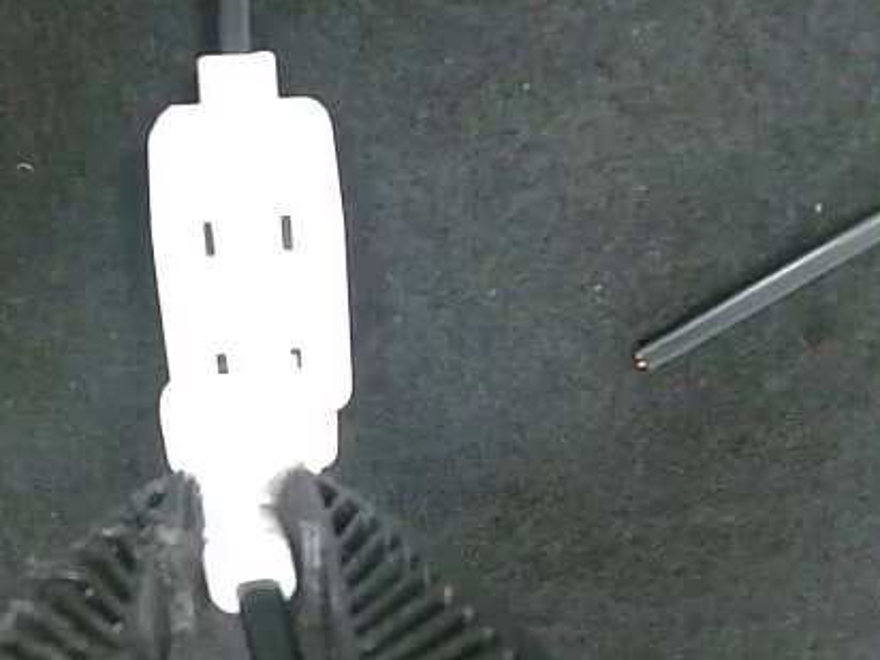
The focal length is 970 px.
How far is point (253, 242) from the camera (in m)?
0.144
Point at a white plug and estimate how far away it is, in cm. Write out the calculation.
Position in the image: (246, 203)
Edge pixels: (239, 55), (265, 580)
Span in pixels = √((265 − 239)² + (580 − 55)²) = 526 px
Actual span ≈ 7.7 cm
Depth = focal length × actual span / span in pixels = 970 × 7.7 / 526 = 14.2 cm
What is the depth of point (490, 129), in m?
0.159
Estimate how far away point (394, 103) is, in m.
0.157
